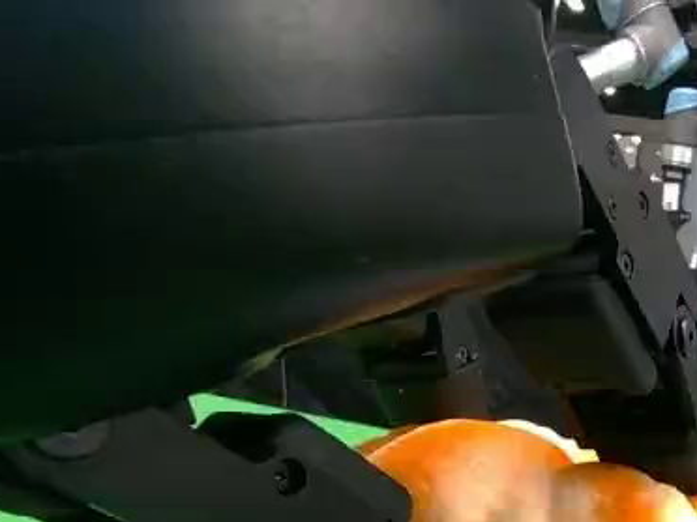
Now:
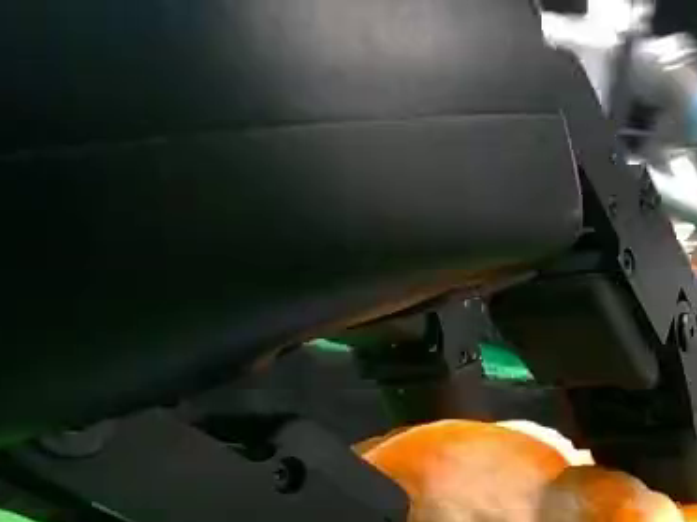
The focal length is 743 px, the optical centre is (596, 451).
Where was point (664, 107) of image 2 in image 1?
out of view
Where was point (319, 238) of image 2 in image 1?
on the gripper
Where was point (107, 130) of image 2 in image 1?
on the gripper
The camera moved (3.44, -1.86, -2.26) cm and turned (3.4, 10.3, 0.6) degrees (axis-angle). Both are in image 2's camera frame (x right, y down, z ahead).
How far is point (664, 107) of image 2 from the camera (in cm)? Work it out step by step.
In image 1: out of view, so can't triangulate
Depth by eye ~ 162.8 cm
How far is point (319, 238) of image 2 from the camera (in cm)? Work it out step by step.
In image 1: it moves with the camera, so can't triangulate
Depth by eye ~ 6.3 cm
